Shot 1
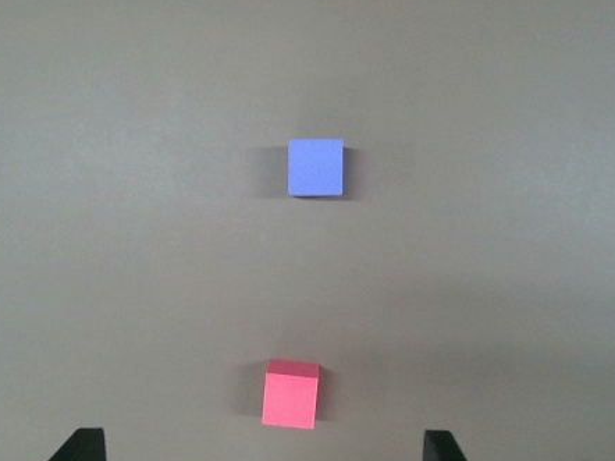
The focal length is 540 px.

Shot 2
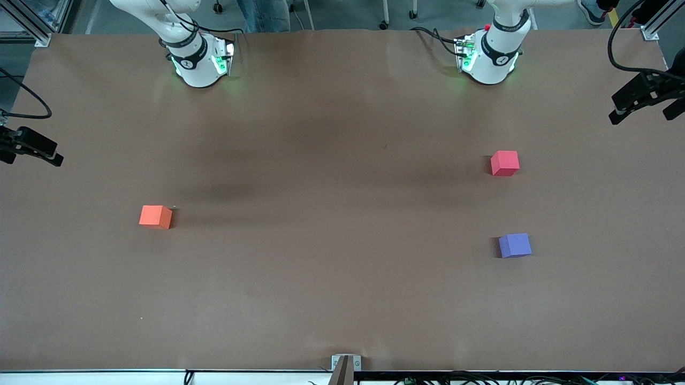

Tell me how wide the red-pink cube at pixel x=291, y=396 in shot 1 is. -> 0.063 m
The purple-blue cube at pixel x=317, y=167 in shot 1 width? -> 0.065 m
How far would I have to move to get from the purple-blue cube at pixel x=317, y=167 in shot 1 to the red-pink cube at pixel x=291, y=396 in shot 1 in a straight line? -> 0.262 m
